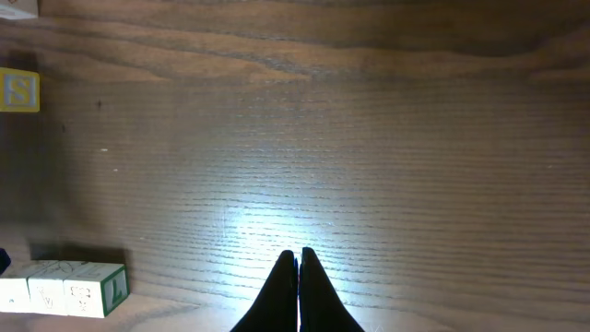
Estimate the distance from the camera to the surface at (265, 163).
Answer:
That's 21.7 centimetres.
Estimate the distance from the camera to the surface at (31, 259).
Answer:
That's 25.8 centimetres.
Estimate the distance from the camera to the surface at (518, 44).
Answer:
That's 18.4 centimetres.
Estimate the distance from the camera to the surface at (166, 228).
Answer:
That's 23.6 centimetres.
